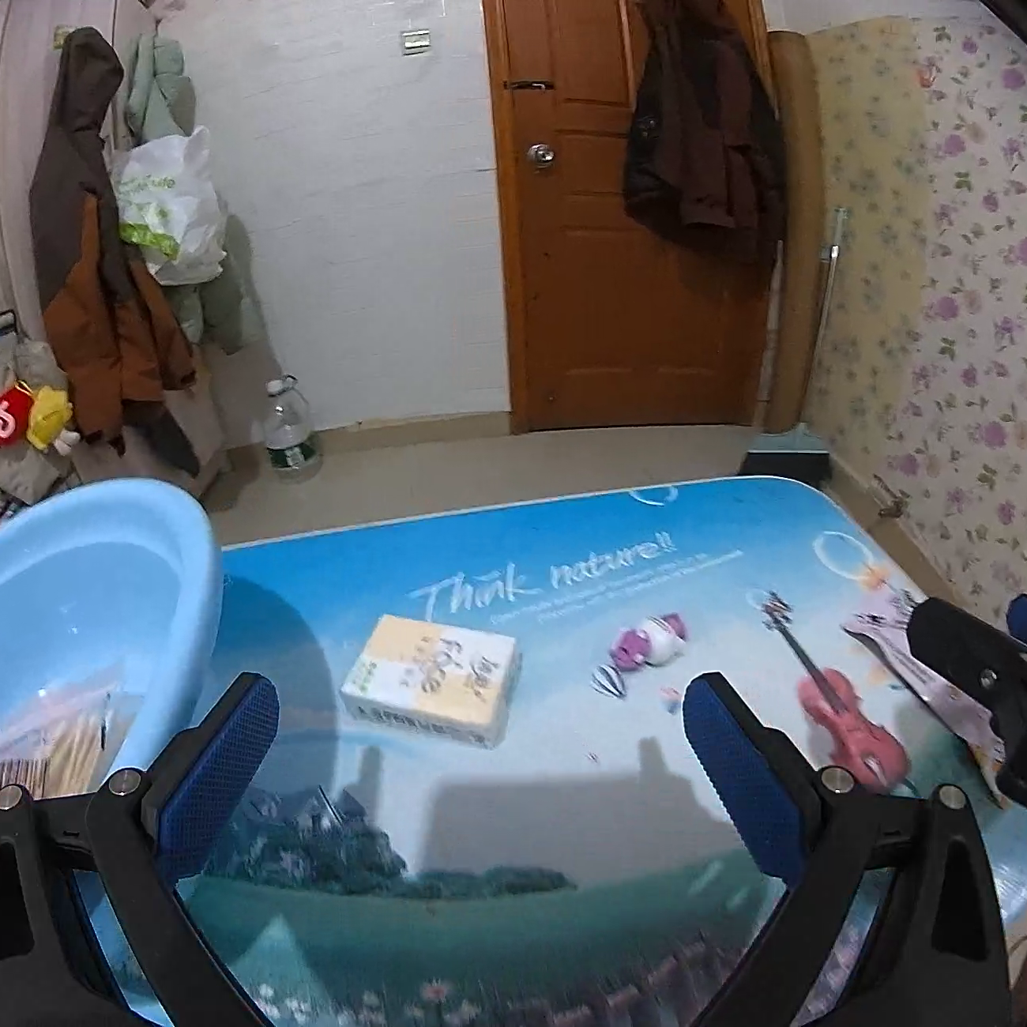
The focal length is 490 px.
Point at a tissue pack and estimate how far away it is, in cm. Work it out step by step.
Position in the image: (431, 680)
Endpoints: (356, 659), (510, 695)
Apparent span = sqrt((510 - 356)^2 + (695 - 659)^2) = 158 px
Physical span: about 6.6 cm
Depth = focal length * physical span / apparent span = 490 * 6.6 / 158 = 20.5 cm
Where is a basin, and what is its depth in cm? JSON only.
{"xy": [88, 569], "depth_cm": 19.6}
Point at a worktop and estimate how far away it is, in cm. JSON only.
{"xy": [562, 799], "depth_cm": 16.3}
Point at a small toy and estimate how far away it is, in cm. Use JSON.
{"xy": [648, 638], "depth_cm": 20.2}
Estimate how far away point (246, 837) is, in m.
0.149
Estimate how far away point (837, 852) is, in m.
0.045
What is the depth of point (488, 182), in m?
1.106
